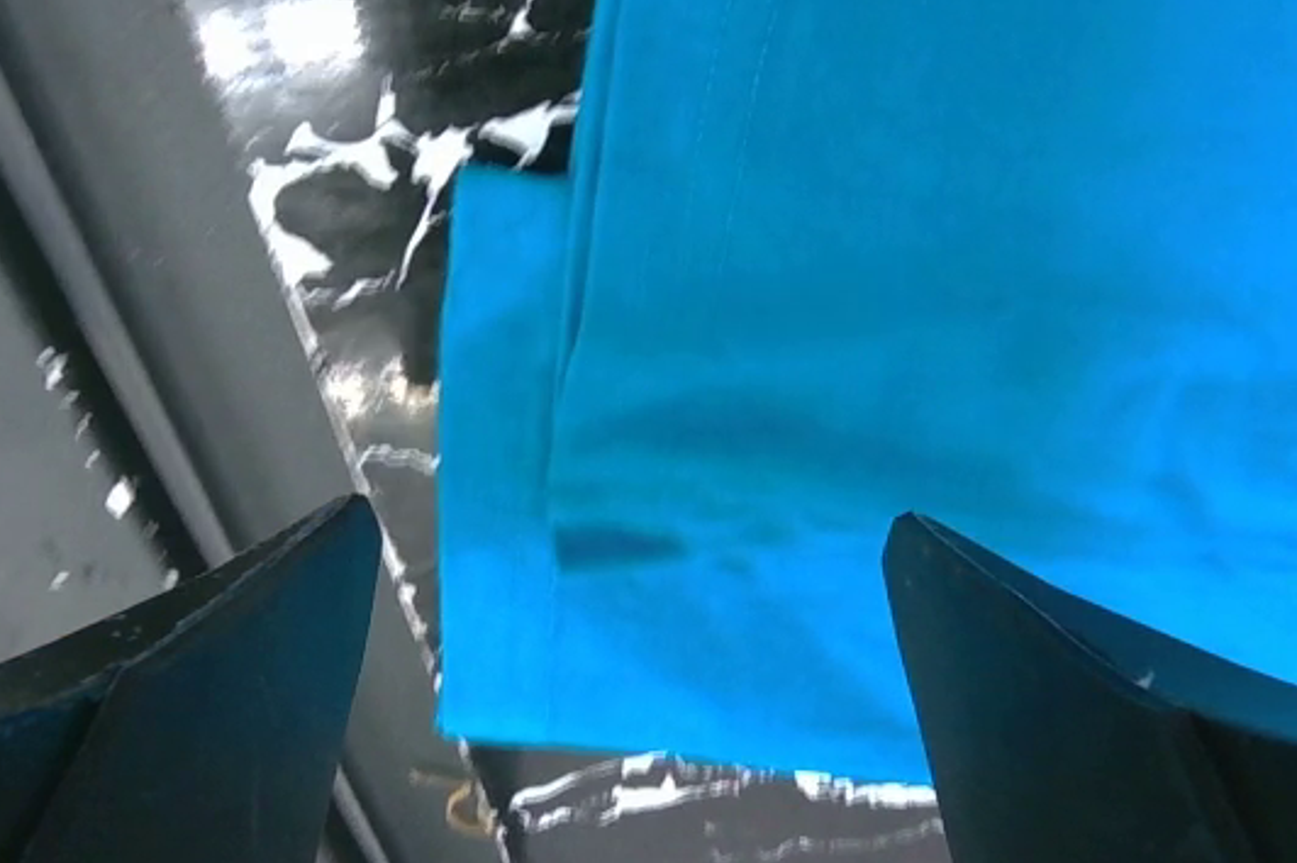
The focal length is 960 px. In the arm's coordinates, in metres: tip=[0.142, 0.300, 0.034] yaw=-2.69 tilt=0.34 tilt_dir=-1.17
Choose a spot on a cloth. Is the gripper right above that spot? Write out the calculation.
Cloth: at (978, 203)
Where the gripper would land: (621, 470)
Offset right in the picture ≈ 0.054 m
Offset up in the picture ≈ 0.046 m
Picture right, in the arm's axes = (cos(yaw), sin(yaw)) = (cos(-2.69), sin(-2.69)) = (-0.900, -0.436)
Picture up, in the arm's axes = (-sin(yaw), cos(yaw)) = (0.436, -0.900)
Move = offset right × picture right + offset up × picture up = 0.054 × (-0.900, -0.436) + 0.046 × (0.436, -0.900) = (-0.029, -0.065) m
Target = tip + move = (0.142, 0.300) + (-0.029, -0.065) = (0.113, 0.235) m
Length of the move = √((-0.029)² + (-0.065)²) = 0.071 m
Lined up (within 0.02 m)? 0.071 ≥ 0.02, so no
